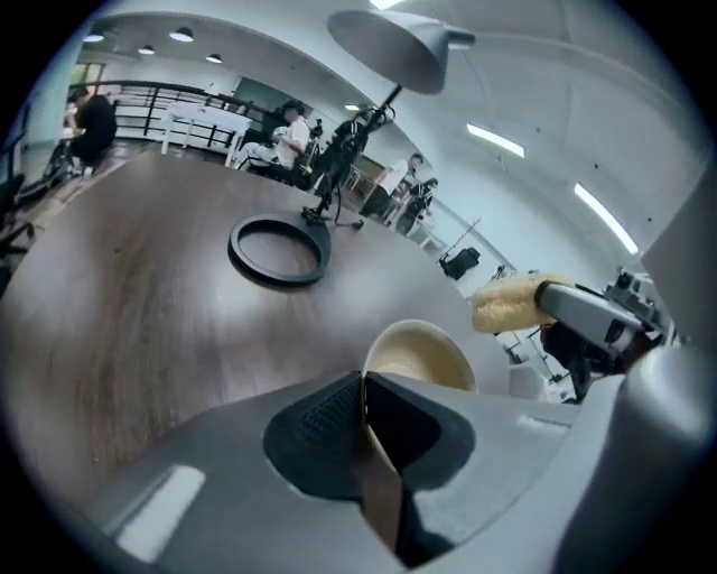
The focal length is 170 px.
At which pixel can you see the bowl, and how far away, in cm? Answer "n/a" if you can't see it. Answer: column 424, row 357, 14.4 centimetres
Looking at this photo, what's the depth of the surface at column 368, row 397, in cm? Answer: 9.9
